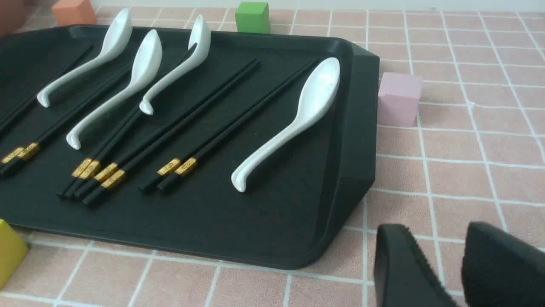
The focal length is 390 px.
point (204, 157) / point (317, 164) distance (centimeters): 10
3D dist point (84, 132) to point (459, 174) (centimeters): 34
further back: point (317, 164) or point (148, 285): point (317, 164)
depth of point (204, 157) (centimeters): 34
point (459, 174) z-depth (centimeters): 32
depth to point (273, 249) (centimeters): 27
